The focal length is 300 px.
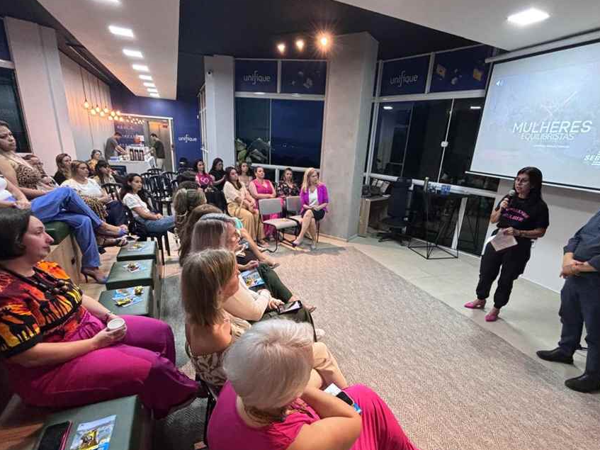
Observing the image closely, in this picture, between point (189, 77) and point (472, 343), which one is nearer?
point (472, 343)

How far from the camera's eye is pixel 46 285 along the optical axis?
4.48 feet

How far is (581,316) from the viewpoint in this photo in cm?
215

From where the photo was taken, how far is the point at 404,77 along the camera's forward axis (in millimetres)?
5503

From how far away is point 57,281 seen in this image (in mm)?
1452

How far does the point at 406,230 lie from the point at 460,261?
4.00 feet

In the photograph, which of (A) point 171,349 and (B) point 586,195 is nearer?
(A) point 171,349

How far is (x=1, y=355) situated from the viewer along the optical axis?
3.75 feet

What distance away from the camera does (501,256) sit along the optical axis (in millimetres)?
2808

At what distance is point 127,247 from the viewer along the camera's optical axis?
118 inches

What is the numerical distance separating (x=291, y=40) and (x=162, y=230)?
3.85 m

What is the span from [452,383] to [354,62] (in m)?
4.72

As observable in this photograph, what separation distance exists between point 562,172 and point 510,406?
2888 mm

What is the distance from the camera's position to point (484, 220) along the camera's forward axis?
15.4 feet

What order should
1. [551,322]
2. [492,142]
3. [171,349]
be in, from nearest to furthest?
[171,349]
[551,322]
[492,142]

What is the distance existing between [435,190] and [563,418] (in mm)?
3880

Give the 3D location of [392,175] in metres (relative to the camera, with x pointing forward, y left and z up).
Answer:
(5.98, -1.92, 0.98)

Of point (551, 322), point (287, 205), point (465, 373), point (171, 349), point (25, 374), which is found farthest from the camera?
point (287, 205)

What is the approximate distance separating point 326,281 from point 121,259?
7.15 feet

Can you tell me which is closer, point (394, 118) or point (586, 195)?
point (586, 195)

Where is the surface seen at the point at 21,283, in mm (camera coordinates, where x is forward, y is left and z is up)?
(1256, 1116, -247)

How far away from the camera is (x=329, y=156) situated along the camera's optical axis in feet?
17.9

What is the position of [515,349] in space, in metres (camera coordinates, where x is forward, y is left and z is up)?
(2.45, -1.94, -1.12)
